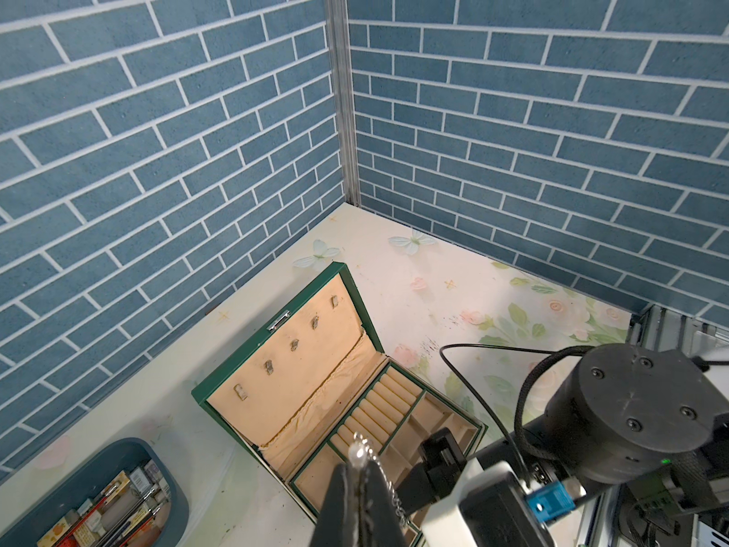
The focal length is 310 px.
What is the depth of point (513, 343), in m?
0.562
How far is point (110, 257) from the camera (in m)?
0.489
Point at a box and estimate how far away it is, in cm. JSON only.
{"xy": [313, 369], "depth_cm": 43.1}
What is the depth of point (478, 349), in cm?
55.6
